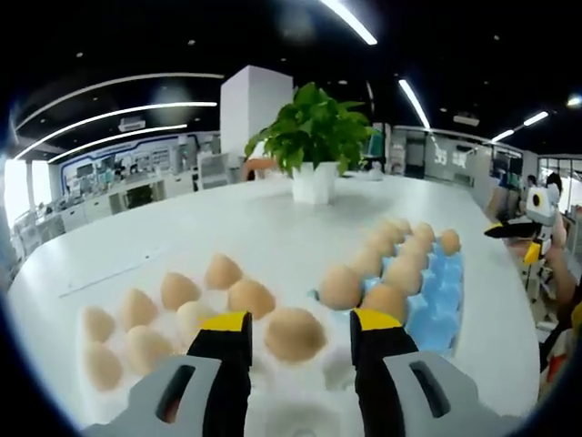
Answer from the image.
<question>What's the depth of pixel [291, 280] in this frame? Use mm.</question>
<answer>240 mm.</answer>
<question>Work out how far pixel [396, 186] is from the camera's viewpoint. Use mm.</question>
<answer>933 mm.</answer>
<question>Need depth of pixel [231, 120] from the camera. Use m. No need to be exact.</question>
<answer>3.11 m.</answer>
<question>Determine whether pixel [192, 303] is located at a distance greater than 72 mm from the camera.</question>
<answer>Yep.</answer>
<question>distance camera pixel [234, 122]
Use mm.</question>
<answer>3064 mm.</answer>
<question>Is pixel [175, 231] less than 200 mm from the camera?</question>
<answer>Nope.</answer>
